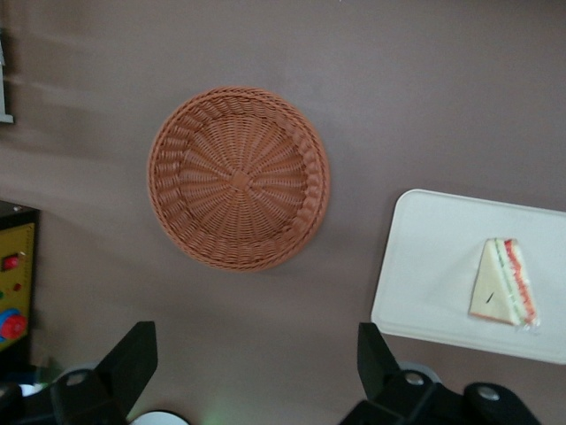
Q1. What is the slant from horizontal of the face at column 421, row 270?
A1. ~1 deg

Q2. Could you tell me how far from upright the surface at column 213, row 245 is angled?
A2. ~40 deg

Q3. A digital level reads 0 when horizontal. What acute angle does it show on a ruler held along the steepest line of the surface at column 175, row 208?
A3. ~51 deg

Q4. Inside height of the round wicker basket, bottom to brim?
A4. ~1.8 inches

